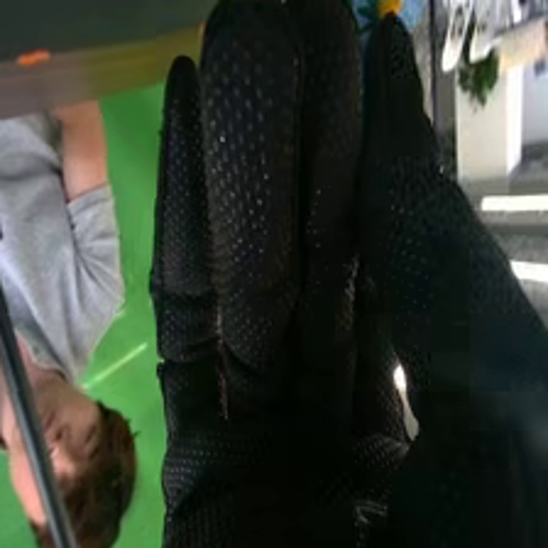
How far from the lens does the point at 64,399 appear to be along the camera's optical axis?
604mm

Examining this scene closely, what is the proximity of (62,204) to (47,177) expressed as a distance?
39 mm

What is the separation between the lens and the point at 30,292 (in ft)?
1.865

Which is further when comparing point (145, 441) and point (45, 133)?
point (145, 441)

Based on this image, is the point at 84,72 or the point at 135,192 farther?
the point at 135,192

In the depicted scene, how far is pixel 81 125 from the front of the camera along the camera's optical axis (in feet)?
2.008

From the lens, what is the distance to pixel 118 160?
914 millimetres

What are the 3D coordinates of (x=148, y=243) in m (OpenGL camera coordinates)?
(-0.480, 0.060, -1.027)

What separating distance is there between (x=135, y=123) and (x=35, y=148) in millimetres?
349

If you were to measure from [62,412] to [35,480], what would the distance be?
27.6 cm

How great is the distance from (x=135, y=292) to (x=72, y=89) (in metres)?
0.856

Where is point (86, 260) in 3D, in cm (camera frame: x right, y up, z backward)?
(-43.8, 1.5, -63.2)

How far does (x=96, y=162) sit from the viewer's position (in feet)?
2.088

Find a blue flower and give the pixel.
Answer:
(365,11)

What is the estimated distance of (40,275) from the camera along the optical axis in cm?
57.9

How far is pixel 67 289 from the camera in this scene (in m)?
0.614

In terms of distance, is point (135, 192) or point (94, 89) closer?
point (94, 89)

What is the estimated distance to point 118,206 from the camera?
0.956 meters
